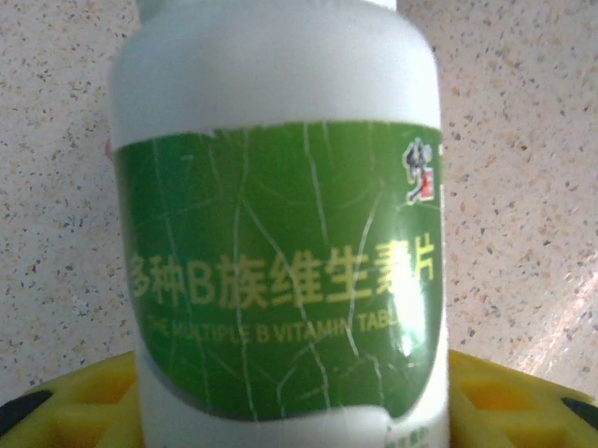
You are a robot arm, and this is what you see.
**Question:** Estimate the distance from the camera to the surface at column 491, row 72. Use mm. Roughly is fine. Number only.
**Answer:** 158

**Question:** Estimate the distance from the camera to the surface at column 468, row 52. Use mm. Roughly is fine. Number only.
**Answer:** 161

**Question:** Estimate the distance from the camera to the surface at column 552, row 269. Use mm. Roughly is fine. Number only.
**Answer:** 143

